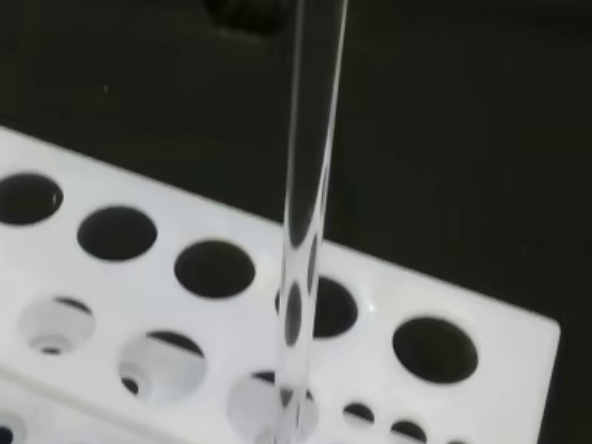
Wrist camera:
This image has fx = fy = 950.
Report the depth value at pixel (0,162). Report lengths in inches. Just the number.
10.3

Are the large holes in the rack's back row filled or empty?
The large holes in the back row look empty.

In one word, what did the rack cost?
Unknown

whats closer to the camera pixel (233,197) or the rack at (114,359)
rack at (114,359)

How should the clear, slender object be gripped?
Gently, without squeezing hard

